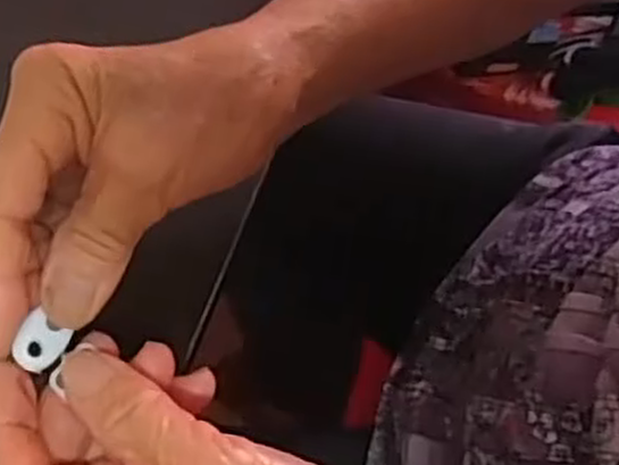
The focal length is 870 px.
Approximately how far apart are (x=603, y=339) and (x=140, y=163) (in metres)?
0.199

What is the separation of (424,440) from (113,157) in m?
0.257

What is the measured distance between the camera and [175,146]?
0.817ft

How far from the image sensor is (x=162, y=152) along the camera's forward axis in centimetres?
24.8

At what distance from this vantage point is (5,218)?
243mm

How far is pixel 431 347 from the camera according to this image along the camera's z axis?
18.37 inches

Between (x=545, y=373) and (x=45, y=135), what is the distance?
21.8cm

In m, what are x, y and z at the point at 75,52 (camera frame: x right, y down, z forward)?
(-0.069, -0.053, 0.248)

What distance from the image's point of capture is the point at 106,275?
264 millimetres

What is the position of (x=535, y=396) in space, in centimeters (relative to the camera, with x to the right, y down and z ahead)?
(8.6, 6.3, 35.9)

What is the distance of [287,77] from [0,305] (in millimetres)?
111

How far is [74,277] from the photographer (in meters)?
0.260

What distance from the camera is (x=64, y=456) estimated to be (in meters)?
0.258

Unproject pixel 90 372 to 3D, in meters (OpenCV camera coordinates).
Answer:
(-0.066, 0.042, 0.259)

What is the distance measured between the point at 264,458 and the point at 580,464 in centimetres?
15.2

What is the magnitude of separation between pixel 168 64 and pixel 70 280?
2.84 inches

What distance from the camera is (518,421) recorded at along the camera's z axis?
1.205 feet

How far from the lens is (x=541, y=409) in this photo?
0.354 metres
